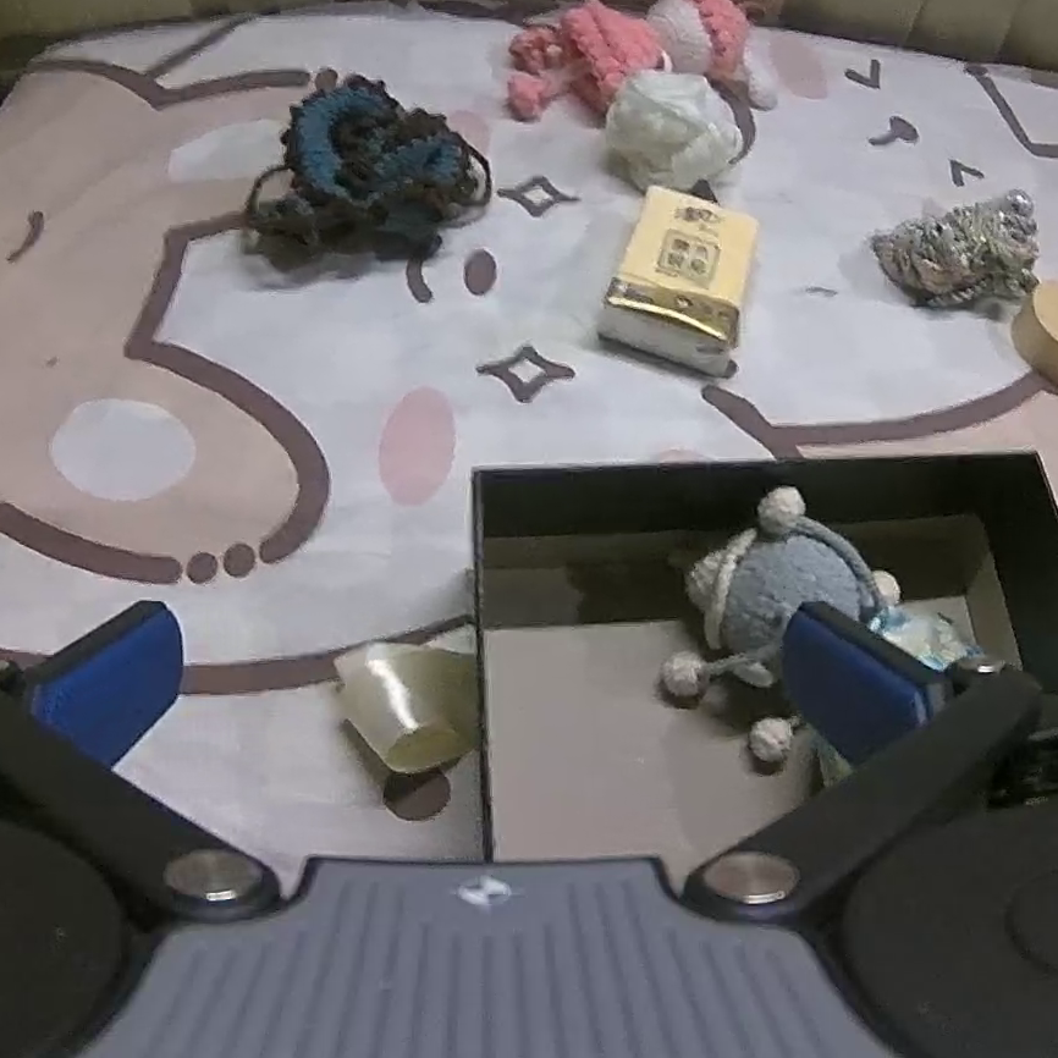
[request] Would sliding the blue-grey crocheted doll at (778,567) rightward in the image start closing the horizontal gap to the pink crochet doll at (595,49)? Return JSON.
[reply] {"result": "no"}
[request] If this image had been mistakenly mirrored left-to-right, on which side of the pink crochet doll at (595,49) would the blue-grey crocheted doll at (778,567) appear, left or right? Return JSON.
[reply] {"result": "left"}
[request] With pixel rows counted downward from the top edge, which has the larger row number, the pink crochet doll at (595,49) or the yellow tissue pack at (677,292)? Return JSON.
[reply] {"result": "the yellow tissue pack"}
[request] With depth measured from the camera, does `depth(the blue-grey crocheted doll at (778,567)) > depth(the pink crochet doll at (595,49))` hold? Return JSON.
[reply] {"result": "no"}
